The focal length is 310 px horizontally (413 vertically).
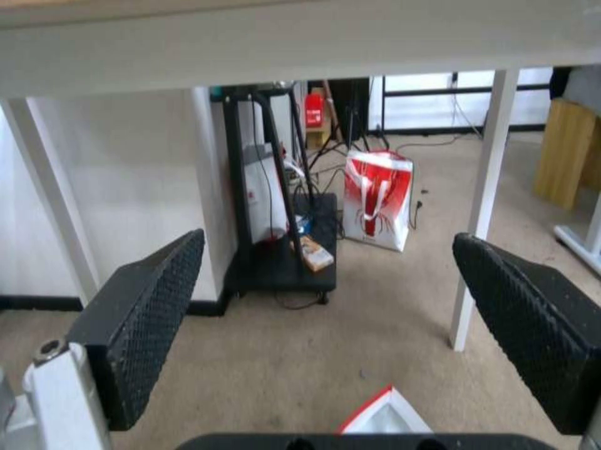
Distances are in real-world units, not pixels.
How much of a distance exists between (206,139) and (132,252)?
388mm

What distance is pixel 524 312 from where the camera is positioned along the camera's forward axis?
8.4cm

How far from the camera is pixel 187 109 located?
840 mm

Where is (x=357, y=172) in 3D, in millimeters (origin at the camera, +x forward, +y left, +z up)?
(1293, -243, 175)

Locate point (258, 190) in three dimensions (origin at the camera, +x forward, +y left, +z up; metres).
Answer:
(1.118, 0.157, 0.101)

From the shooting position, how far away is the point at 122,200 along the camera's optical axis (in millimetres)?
950

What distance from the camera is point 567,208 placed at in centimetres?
153.0

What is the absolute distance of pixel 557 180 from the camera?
61.82 inches

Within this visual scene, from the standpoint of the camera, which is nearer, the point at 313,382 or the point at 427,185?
the point at 313,382

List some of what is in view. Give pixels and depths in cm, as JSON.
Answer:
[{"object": "bag", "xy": [385, 415], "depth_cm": 44.6}]

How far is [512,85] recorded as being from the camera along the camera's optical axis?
64.4cm

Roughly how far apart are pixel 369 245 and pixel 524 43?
3.832 ft

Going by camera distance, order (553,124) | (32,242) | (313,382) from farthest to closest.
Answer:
(553,124) → (32,242) → (313,382)

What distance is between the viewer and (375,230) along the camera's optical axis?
1.31 m

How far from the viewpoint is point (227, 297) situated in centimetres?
110.2

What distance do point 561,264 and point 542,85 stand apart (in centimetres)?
168.6

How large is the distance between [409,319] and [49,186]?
1138 millimetres
